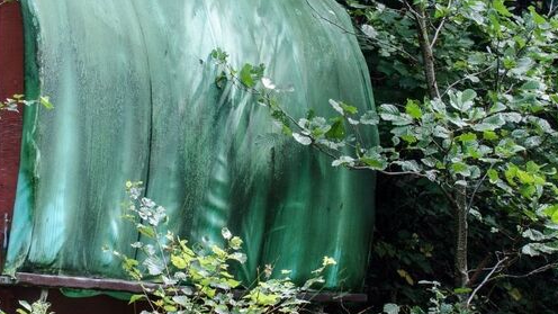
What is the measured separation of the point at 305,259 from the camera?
6.88m

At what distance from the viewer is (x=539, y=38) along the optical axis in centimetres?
611

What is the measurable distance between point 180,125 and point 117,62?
579 mm

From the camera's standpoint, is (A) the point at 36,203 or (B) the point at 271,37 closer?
(A) the point at 36,203

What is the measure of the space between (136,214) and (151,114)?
486 millimetres

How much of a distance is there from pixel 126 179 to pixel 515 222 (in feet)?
12.0

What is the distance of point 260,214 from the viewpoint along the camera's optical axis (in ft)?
21.0

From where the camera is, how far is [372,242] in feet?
27.4

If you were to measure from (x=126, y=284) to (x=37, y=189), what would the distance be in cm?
73

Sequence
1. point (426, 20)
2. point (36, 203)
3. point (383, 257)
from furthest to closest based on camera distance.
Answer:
point (383, 257) > point (426, 20) > point (36, 203)

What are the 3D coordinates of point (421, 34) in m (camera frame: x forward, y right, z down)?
(6.66, 0.74, -0.65)

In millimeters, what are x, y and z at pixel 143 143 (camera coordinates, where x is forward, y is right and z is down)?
(5414, -601, -61)

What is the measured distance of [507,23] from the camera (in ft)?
20.8

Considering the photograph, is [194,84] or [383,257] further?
[383,257]

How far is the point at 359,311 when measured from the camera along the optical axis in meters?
7.97

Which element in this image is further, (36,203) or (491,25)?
(491,25)

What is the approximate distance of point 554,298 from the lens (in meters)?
8.99

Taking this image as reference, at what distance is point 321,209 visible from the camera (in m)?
6.99

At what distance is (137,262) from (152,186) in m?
0.56

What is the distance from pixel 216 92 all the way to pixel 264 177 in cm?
60

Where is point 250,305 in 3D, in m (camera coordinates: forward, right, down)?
(4.77, -0.11, 0.58)

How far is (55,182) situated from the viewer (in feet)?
15.7

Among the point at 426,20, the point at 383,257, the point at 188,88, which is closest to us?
the point at 188,88
